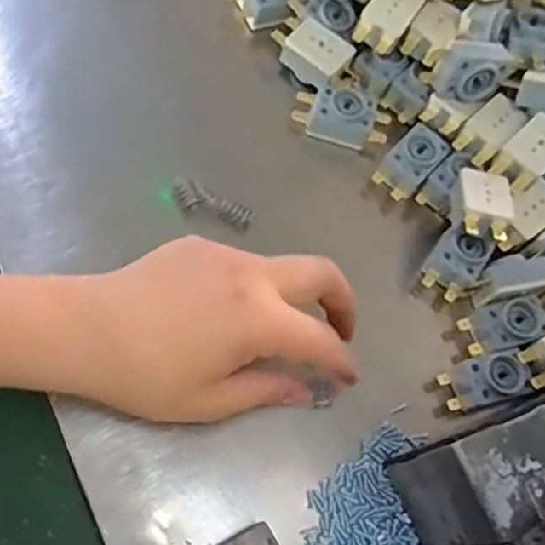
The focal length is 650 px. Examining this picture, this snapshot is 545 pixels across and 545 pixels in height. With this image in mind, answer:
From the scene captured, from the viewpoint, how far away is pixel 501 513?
269mm

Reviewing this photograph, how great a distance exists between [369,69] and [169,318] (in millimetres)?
235

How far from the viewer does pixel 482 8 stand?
0.438m

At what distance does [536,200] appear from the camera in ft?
1.352

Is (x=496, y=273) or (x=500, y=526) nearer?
(x=500, y=526)

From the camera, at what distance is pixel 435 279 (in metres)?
0.398

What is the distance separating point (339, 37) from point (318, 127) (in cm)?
5.9

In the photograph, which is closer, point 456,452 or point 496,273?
point 456,452

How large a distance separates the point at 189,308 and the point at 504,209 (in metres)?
0.193

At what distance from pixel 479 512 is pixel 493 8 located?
305 millimetres

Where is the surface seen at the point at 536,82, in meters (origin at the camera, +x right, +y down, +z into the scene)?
(0.150, -0.106, 0.422)

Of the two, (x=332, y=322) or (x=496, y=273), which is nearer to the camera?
(x=332, y=322)

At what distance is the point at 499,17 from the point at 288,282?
0.237 m

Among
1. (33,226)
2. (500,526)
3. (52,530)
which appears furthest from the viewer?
(33,226)

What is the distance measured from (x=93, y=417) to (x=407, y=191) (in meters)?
0.231

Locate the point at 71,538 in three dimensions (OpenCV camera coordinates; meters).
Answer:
(-0.105, 0.140, 0.314)

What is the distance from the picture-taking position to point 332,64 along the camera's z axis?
1.419 feet

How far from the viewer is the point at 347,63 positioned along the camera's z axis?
44.0 centimetres

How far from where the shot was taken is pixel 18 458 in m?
0.325

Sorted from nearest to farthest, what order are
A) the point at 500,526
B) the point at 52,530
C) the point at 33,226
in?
1. the point at 500,526
2. the point at 52,530
3. the point at 33,226

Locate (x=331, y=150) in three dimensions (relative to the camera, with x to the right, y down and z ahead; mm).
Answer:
(36, -76, 442)

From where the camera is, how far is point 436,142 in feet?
1.388

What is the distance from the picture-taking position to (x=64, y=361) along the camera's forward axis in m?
0.287
